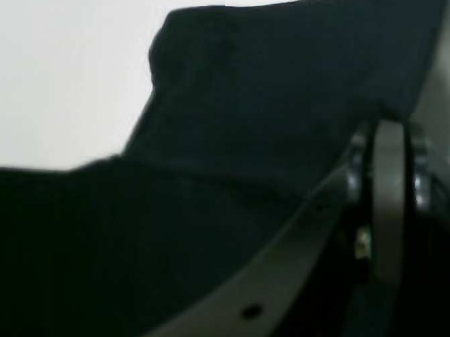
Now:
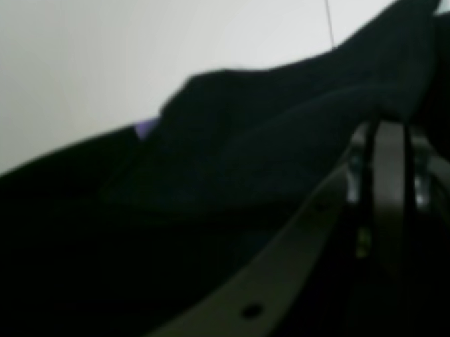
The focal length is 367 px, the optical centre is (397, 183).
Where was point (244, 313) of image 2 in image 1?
on the gripper
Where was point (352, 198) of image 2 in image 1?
on the gripper
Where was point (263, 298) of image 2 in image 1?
on the gripper
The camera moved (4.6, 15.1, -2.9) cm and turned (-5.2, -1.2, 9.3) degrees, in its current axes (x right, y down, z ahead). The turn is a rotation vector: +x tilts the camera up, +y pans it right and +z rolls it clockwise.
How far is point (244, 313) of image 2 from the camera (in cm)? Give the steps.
In image 1: it moves with the camera, so can't triangulate
Depth ≈ 5.7 cm
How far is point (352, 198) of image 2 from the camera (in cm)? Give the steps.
In image 1: it moves with the camera, so can't triangulate
Depth ≈ 9.2 cm
